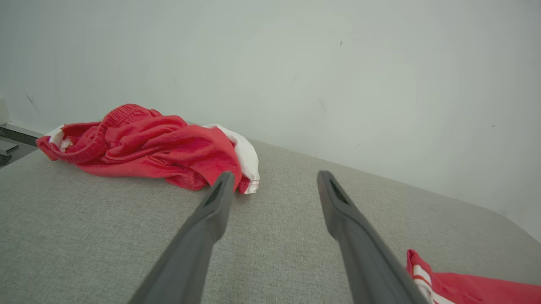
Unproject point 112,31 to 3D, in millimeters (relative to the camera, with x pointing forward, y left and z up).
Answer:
(512, 406, 337)

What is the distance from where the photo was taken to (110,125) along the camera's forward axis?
240mm

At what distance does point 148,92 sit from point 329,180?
25.54 inches

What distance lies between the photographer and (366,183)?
0.40 m

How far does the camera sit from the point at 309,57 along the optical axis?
20.91 inches

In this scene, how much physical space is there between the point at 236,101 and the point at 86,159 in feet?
1.38

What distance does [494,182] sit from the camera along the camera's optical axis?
0.69 meters

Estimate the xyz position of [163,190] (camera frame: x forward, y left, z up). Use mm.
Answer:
(233, 121, -33)

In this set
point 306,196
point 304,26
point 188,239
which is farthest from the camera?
point 304,26

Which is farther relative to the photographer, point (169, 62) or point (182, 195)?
point (169, 62)

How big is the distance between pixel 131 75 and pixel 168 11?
20.1 centimetres

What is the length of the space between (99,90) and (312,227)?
703 millimetres

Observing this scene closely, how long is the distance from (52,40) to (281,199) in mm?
763

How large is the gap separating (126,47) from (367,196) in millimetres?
679

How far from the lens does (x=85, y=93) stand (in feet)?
1.94

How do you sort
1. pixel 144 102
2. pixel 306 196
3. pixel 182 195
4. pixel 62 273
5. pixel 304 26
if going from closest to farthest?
pixel 62 273, pixel 182 195, pixel 306 196, pixel 304 26, pixel 144 102

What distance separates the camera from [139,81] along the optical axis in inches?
22.43

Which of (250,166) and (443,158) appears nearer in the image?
(250,166)

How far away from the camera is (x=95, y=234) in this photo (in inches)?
6.84

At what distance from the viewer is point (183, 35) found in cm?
51.4

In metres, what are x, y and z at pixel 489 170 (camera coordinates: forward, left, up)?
(0.670, -0.756, -0.032)

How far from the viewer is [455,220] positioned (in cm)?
37.6

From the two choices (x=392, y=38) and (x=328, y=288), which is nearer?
(x=328, y=288)
